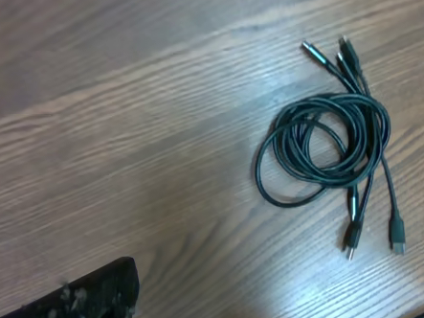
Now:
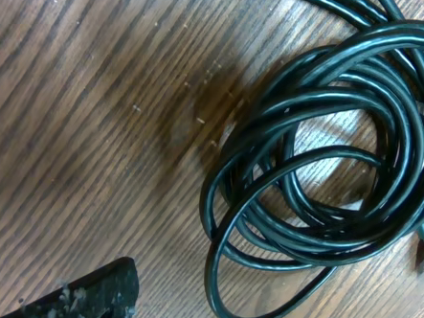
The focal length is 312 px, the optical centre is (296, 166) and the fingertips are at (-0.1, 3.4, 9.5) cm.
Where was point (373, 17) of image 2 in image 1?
[358, 91]
